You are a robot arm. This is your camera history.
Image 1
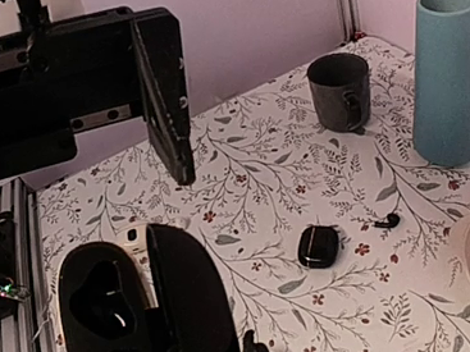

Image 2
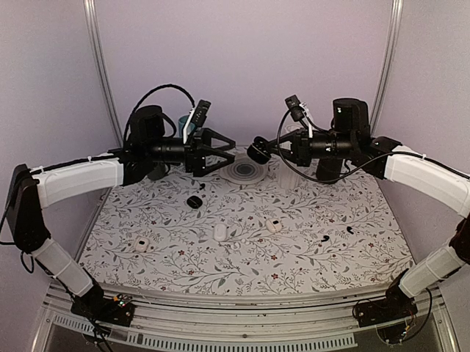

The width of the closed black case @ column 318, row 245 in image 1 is 1.8 inches.
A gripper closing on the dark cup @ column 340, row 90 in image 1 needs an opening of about 3.3 inches.
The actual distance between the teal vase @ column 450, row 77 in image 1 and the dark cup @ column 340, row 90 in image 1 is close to 6.4 inches.
